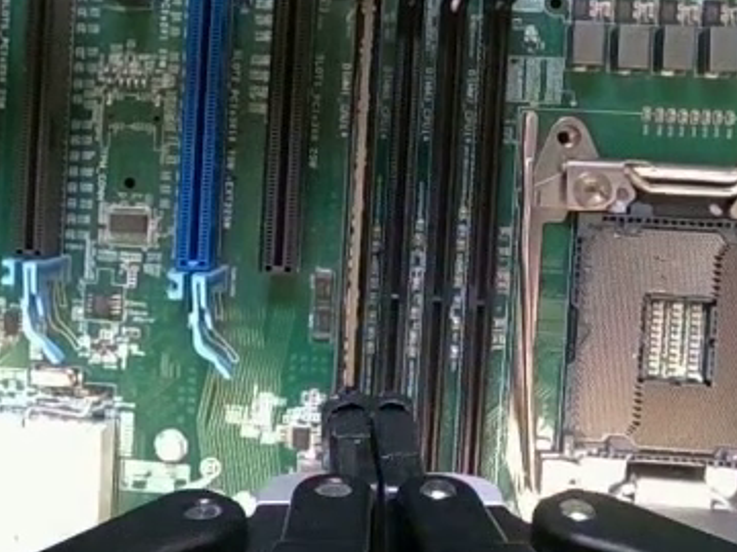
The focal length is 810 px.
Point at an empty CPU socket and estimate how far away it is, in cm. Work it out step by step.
Location: (682, 311)
Opposite edges: (670, 457), (685, 222)
Size in the image = √((685 - 670)² + (457 - 222)²) = 235 px
True size ≈ 5.6 cm
Depth = focal length × true size / size in the image = 810 × 5.6 / 235 = 19.3 cm
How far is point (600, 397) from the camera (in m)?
0.192
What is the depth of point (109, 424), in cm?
20.3
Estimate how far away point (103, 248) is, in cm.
20.5
